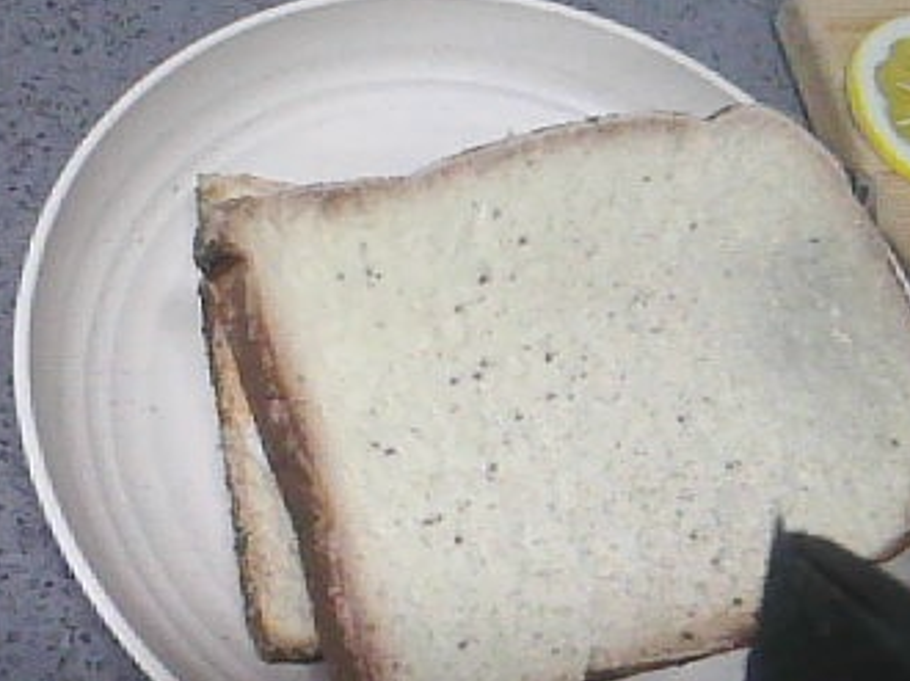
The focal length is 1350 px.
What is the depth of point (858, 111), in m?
0.346
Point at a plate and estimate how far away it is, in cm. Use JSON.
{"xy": [357, 84], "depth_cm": 33.5}
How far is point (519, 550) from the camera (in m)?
0.247
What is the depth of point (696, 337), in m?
0.268
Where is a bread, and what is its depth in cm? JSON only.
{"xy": [552, 368], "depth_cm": 25.7}
